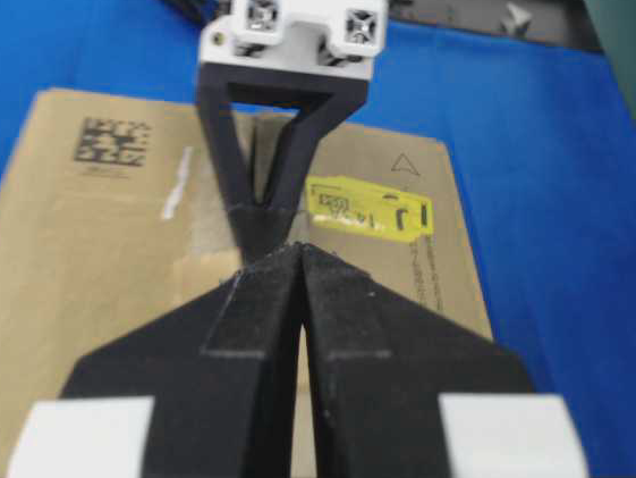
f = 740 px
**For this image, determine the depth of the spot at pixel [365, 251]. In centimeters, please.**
31.8 centimeters

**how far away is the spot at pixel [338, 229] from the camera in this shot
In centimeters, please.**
32.2 centimeters

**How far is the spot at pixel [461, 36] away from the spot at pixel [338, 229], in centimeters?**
42.3 centimeters

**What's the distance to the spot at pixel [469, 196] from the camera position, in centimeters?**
52.6 centimeters

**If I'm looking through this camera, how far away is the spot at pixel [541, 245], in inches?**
19.9 inches

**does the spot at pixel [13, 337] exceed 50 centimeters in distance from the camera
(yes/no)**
no

